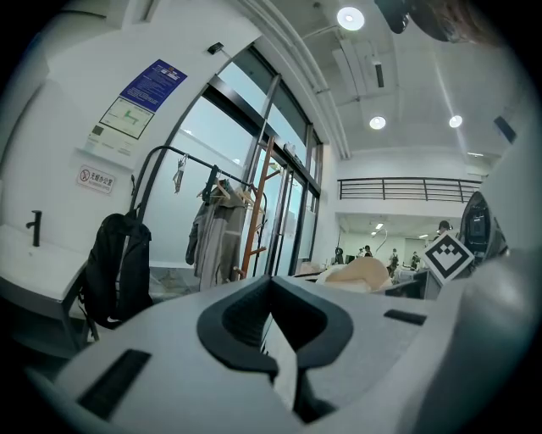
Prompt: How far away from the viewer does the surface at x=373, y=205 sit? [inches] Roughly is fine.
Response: 142

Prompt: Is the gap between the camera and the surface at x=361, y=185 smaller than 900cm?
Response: Yep.

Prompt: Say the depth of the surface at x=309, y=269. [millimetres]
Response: 2401

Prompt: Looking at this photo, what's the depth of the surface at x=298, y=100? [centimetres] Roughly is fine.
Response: 265

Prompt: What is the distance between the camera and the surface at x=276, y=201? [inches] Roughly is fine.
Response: 81

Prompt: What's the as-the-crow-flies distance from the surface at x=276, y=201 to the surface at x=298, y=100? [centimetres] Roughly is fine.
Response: 292

